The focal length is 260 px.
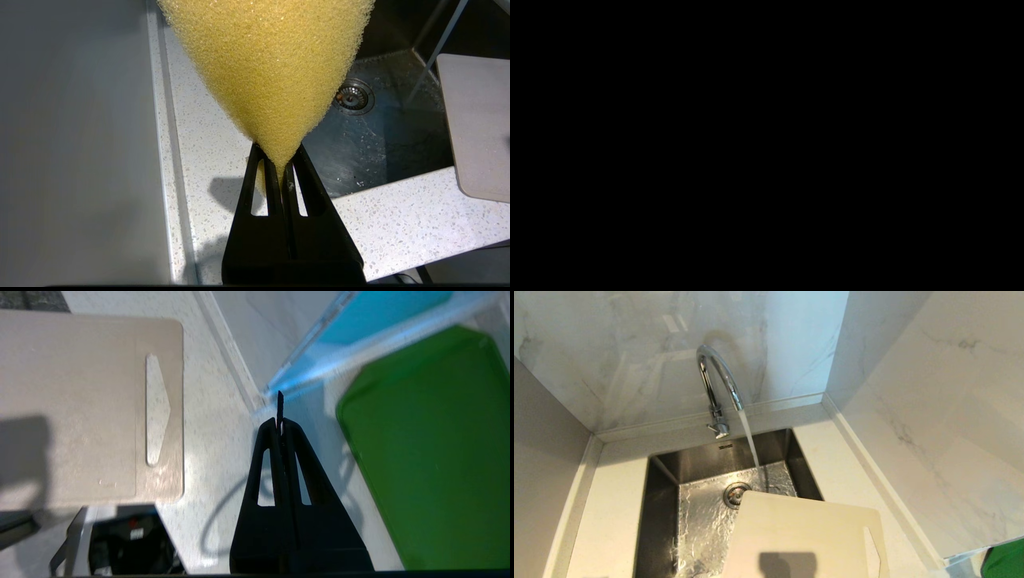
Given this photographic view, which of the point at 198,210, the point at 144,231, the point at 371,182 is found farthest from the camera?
the point at 371,182

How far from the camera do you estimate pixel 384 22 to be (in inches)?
26.41

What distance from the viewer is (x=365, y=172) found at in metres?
0.572

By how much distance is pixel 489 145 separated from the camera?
14.03 inches

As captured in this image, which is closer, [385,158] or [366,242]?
[366,242]

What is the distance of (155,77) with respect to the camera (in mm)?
370

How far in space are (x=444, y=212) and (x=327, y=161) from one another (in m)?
0.283

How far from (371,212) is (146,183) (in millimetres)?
267

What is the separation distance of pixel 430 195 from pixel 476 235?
63mm

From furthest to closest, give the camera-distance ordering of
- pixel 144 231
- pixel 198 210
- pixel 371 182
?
pixel 371 182
pixel 198 210
pixel 144 231

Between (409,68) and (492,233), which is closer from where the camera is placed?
(492,233)

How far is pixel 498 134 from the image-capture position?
36.4cm

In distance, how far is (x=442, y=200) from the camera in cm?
32.5

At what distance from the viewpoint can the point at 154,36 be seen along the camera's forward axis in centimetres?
40.5

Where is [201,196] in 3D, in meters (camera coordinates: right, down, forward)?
(-0.071, 0.064, 0.336)

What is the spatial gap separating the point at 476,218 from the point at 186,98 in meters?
0.425

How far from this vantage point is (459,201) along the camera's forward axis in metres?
0.324

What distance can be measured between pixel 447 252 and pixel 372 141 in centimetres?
34.4

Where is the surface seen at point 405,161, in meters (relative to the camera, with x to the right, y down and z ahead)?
(0.339, 0.030, 0.584)

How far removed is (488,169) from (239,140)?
33.8cm

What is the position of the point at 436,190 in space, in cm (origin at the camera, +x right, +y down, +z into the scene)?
(23.3, 5.5, 33.1)

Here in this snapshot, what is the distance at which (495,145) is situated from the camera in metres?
0.356

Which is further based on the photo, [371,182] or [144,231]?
[371,182]
